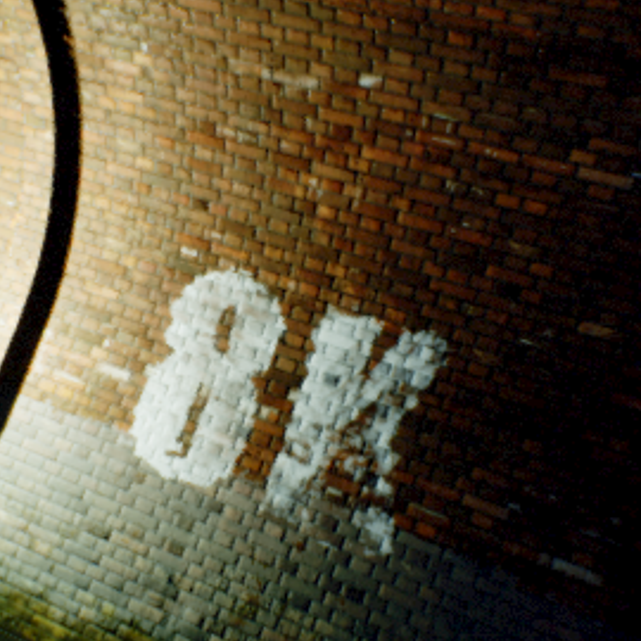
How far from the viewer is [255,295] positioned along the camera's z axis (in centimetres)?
546

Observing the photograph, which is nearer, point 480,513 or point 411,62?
point 411,62

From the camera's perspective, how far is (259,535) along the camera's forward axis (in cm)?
515

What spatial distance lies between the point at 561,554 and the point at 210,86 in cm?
374

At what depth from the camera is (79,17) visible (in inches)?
196

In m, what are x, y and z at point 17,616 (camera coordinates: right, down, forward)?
(-2.17, 2.12, 5.16)

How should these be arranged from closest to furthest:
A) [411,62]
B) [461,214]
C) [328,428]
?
[411,62]
[461,214]
[328,428]

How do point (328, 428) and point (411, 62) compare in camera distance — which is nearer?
point (411, 62)

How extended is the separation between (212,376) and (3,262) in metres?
1.99

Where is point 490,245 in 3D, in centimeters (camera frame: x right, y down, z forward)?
(104, -46, 493)

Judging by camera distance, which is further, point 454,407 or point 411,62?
point 454,407

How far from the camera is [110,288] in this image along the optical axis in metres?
5.70

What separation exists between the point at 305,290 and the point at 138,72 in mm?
1863

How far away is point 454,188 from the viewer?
484 cm

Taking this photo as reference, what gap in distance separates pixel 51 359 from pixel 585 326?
12.5ft

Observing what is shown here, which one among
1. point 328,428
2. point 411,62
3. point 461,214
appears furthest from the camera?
point 328,428

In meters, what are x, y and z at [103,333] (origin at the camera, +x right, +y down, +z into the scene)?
(-1.67, 0.11, 5.67)

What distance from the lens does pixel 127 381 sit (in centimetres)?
556

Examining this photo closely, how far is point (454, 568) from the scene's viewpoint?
4.96m

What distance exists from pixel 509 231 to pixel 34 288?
3446 mm

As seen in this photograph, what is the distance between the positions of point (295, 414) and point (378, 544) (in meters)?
1.04

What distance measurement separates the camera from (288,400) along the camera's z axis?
5.36 meters

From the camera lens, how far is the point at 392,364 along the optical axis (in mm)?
5255
